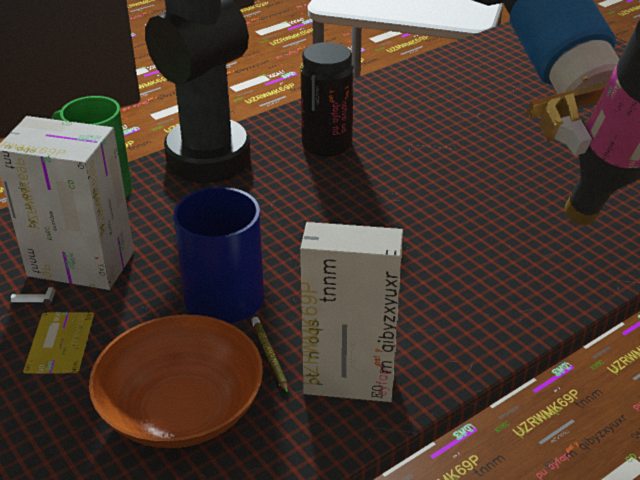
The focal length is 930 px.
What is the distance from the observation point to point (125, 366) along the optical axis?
2.867 ft

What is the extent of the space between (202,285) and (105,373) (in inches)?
5.19

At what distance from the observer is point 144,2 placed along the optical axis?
3.30 m

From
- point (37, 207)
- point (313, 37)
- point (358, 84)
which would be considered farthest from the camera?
point (313, 37)

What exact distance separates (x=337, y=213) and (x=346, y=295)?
0.32 m

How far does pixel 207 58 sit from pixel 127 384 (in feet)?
1.29

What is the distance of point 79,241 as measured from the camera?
960 millimetres

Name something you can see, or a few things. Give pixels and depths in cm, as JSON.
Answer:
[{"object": "card", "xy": [59, 343], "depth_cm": 93.0}, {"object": "bottle", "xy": [611, 139], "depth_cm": 70.7}]

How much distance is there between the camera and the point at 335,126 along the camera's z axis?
1165 mm

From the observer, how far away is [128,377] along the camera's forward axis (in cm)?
87.2

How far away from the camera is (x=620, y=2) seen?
3.28 meters

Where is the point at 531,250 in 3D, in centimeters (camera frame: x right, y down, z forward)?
(23.9, 1.2, 104.4)

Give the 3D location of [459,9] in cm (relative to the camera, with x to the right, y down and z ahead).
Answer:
(32.5, -53.7, 215.5)

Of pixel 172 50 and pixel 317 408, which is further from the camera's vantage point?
pixel 172 50

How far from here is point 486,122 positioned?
1.26m

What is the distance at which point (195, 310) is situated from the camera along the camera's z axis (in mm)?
952

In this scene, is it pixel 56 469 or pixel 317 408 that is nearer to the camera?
pixel 56 469

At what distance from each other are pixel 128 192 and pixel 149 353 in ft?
0.99
